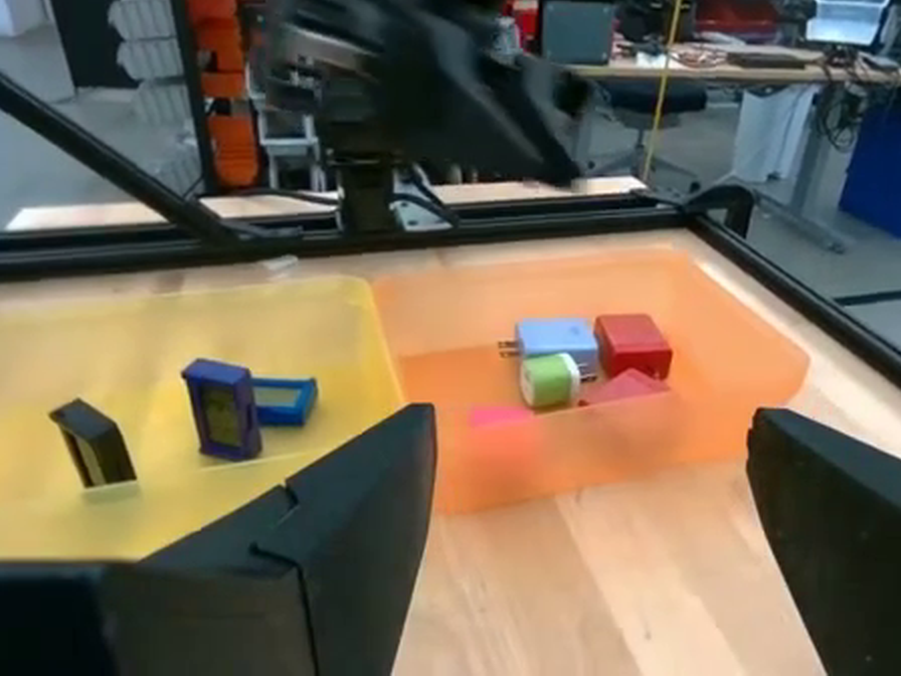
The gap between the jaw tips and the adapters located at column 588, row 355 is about 37.1 centimeters.
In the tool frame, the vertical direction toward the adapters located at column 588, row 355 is down.
